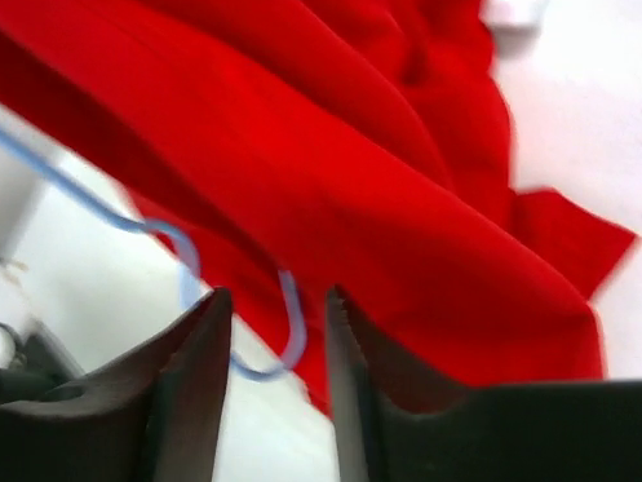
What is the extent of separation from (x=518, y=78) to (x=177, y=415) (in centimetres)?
28.0

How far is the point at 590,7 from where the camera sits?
0.285m

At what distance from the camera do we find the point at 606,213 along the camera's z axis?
24.6cm

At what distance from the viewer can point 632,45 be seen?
0.870ft

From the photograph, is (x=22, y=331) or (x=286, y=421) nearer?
(x=286, y=421)

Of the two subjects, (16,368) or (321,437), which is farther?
(16,368)

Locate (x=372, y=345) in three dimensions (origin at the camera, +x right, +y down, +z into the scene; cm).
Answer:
(1.0, 2.0, 9.9)

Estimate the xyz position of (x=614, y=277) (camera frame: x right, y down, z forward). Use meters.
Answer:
(0.132, 0.016, 0.235)

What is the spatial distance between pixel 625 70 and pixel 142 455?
0.946 feet

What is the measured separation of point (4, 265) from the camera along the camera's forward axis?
24.40 inches

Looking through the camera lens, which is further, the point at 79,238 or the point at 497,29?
the point at 79,238

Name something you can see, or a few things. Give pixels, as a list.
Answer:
- hanger (145, 226)

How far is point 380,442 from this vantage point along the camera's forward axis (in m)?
0.062

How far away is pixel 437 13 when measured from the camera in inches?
10.57

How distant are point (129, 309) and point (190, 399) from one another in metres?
0.368

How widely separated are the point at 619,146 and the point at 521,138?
1.89 inches

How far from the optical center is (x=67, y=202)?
575mm

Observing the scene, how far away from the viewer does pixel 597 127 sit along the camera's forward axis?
26.2 centimetres
